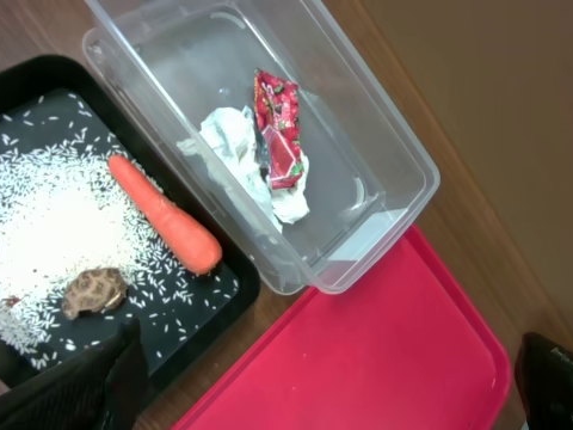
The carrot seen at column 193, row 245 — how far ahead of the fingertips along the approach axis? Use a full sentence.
In the pointing direction, the distance still to close between the jaws and the carrot is 0.226 metres.

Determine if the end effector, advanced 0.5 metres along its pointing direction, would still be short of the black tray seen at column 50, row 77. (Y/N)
N.

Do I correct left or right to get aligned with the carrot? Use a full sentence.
To center on the carrot, the arm must translate left.

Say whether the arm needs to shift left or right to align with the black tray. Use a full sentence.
Compared with the jaws, the black tray is off to the left.

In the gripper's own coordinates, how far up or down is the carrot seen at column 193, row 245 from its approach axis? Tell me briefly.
Move 0.102 metres down.

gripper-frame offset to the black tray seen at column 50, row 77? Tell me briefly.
You'd move 0.247 metres left, 0.034 metres up and 0.285 metres forward.

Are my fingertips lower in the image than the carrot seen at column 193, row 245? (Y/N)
Y.

